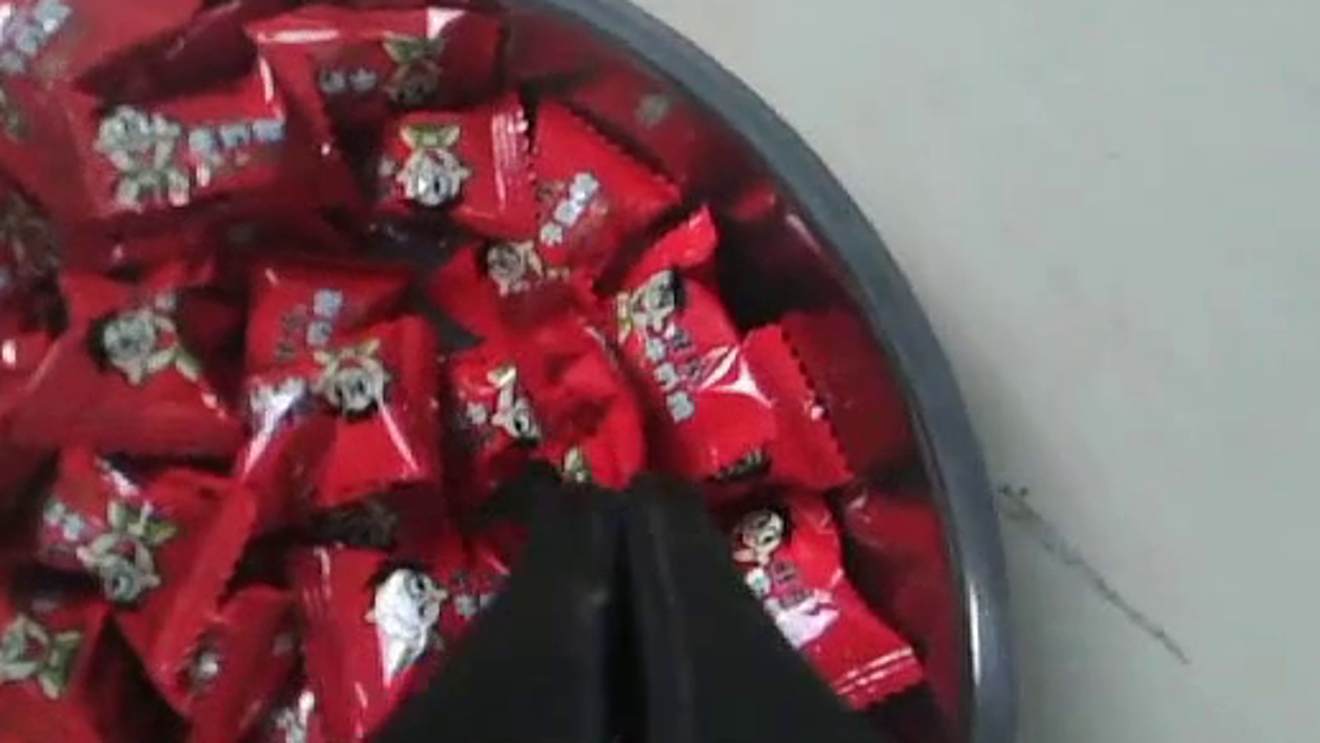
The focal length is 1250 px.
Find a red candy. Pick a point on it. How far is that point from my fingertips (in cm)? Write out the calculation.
Where the fingertips would meet: pixel (624, 567), depth ~ 12.0 cm
Red candy: pixel (790, 550), depth ~ 20.1 cm
Ahead = object depth - fingertip depth = 20.1 - 12.0 = 8.1 cm
Right of the fingertips ~ 2.6 cm
Down from the fingertips ~ 1.9 cm
Straight-line distance = sqrt(ahead**2 + right**2 + down**2) = sqrt(8.1**2 + 2.6**2 + 1.9**2) = 8.7 cm
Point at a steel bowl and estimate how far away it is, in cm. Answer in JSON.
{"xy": [585, 44], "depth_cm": 20.3}
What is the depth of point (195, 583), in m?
0.183
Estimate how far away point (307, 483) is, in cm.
19.2
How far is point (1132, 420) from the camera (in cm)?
22.7
